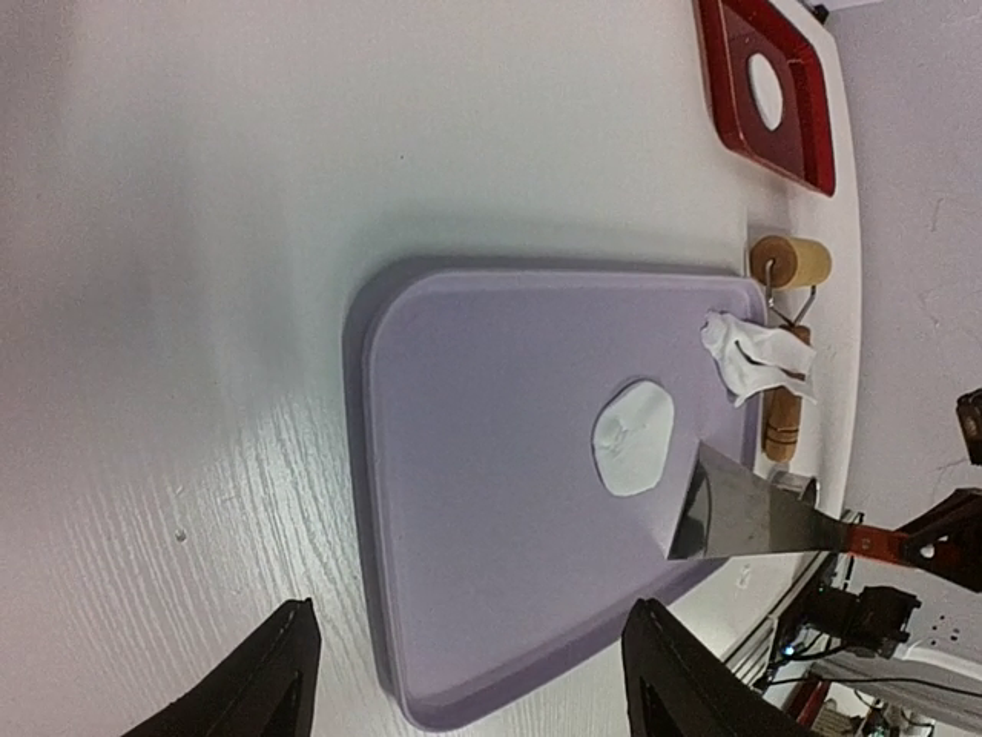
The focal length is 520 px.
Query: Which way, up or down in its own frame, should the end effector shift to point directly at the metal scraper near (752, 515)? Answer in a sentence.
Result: In gripper coordinates, pointing straight at the metal scraper near (752, 515) requires the gripper to move down.
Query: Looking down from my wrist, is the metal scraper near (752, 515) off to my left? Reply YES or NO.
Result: NO
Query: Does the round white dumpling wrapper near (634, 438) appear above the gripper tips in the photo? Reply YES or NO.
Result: YES.
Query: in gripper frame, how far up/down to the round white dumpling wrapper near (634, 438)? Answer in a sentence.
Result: For the arm to point straight at the round white dumpling wrapper near (634, 438), its up/down shift in the gripper frame is 7.3 centimetres down.
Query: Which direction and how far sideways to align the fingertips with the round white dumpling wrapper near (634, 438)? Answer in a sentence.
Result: Measured sideways from the fingers, the position of the round white dumpling wrapper near (634, 438) is 8.6 centimetres to the right.
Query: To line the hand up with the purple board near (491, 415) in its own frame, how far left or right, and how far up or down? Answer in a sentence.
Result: To center the purple board near (491, 415) on the tool axis, the gripper moves 0.5 centimetres to the right and 3.1 centimetres down.
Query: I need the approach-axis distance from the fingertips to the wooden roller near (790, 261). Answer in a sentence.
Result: In the pointing direction, the distance still to close between the jaws and the wooden roller near (790, 261) is 26.3 centimetres.
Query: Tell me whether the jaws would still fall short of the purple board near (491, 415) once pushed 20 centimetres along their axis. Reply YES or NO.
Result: NO
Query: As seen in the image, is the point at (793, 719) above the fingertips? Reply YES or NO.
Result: NO.
